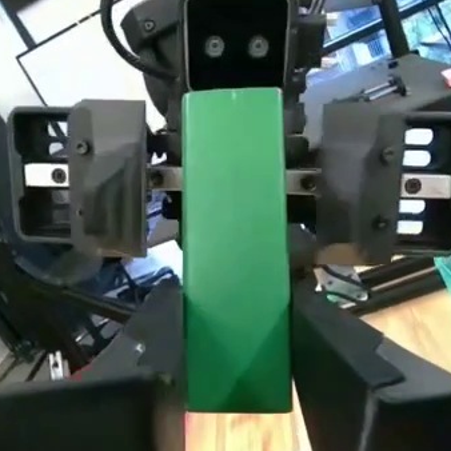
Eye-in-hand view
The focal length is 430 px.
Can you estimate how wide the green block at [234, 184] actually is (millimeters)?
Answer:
22 mm
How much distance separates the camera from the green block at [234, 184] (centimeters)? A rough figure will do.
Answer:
10 cm
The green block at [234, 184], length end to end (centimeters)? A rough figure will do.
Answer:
7 cm
